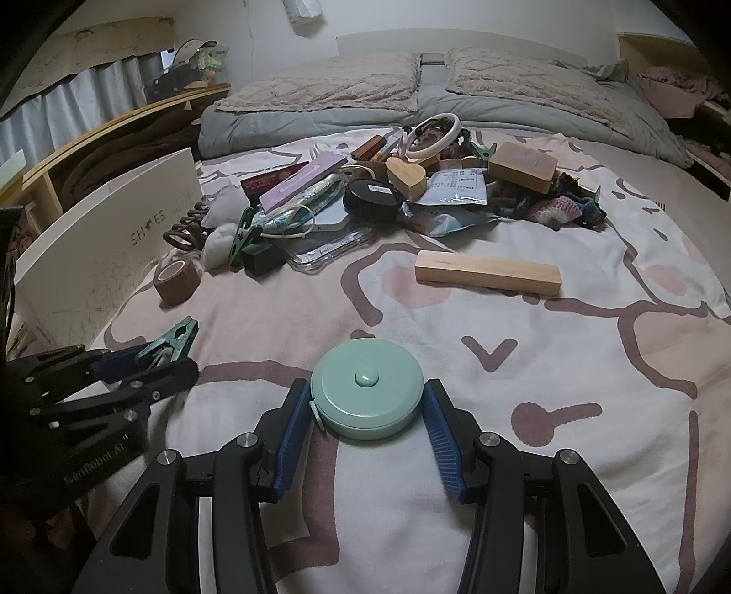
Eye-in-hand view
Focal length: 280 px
[request] Is it the case that pixel x=378, y=77 is closer to the camera than pixel x=547, y=149? Write 1 for yes and 0 for no.
[reply] 0
[request] Of pixel x=297, y=350 and pixel x=450, y=126, which sits deeper in the scene?
[reply] Pixel x=450, y=126 is the more distant one.
[request] Pixel x=330, y=401 nearer to the lens than pixel x=429, y=252? Write 1 for yes and 0 for no.
[reply] 1
[request] Between pixel x=547, y=149 and pixel x=284, y=164, what's the distance? Report lengths in cm.
[reply] Somewhere around 51.8 cm.
